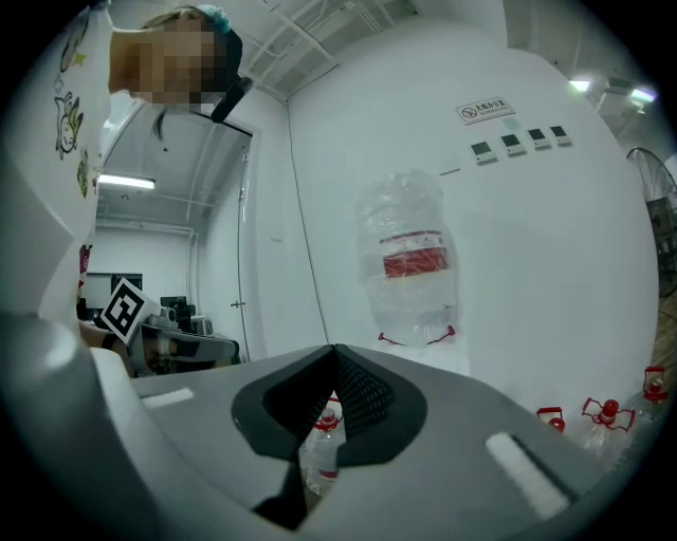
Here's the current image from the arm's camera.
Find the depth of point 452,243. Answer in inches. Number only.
19.5

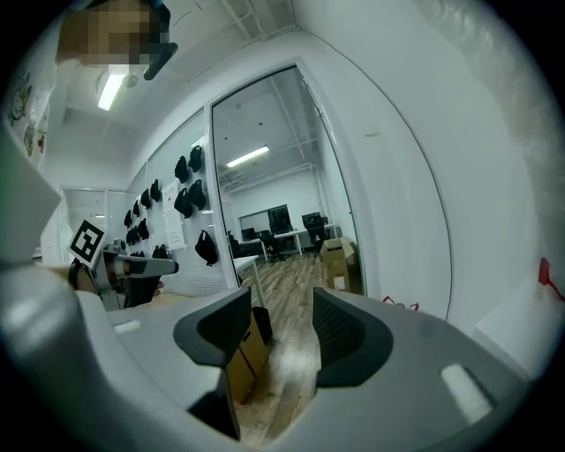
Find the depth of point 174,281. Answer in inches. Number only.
46.6

